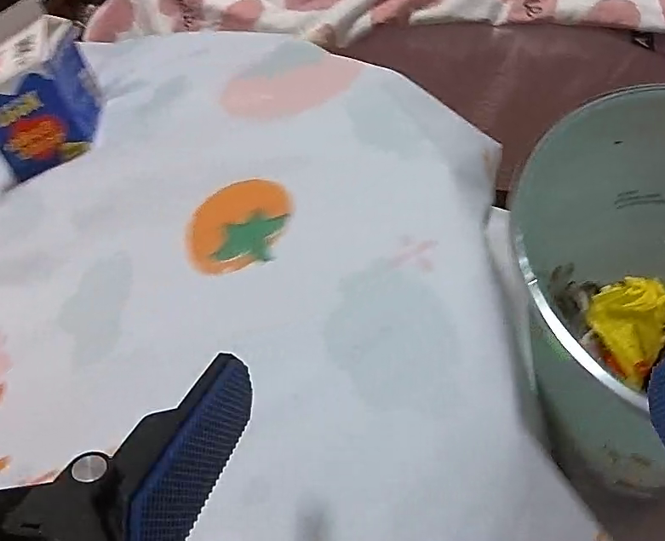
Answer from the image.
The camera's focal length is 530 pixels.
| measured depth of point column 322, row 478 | 16.2 centimeters. |
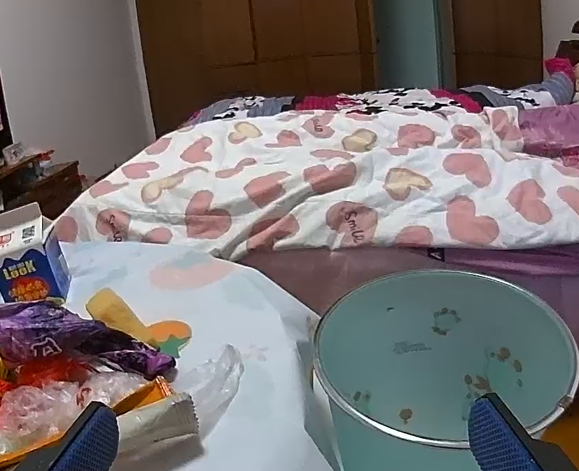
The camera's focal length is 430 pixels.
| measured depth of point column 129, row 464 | 21.6 centimeters. |
